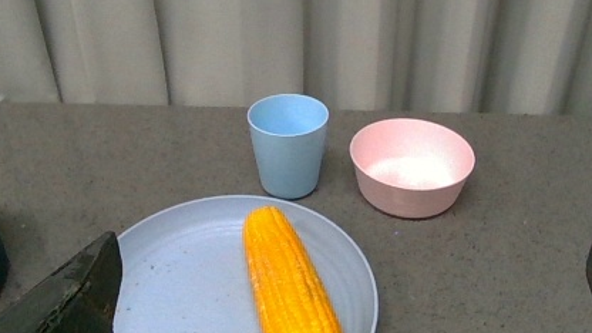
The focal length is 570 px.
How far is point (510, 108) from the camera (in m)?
0.729
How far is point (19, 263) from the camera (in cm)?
49.0
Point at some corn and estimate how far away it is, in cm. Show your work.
Location: (300, 326)
Edges: (256, 305), (324, 287)
Apparent size = √((324 - 256)² + (305 - 287)²) = 70 px
Physical size ≈ 4.9 cm
Distance = focal length × physical size / apparent size = 570 × 4.9 / 70 = 39.9 cm
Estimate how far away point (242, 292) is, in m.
0.451
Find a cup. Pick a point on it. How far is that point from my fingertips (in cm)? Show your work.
Where the fingertips would meet: pixel (341, 247), depth ≈ 10.0 cm
Cup: pixel (288, 123), depth ≈ 57.8 cm
Ahead = object depth - fingertip depth = 57.8 - 10.0 = 47.8 cm
Right of the fingertips ≈ -1.7 cm
Down from the fingertips ≈ -1.9 cm
Total distance = √(ahead² + right² + down²) = √(47.8² + (-1.7)² + (-1.9)²) = 47.9 cm
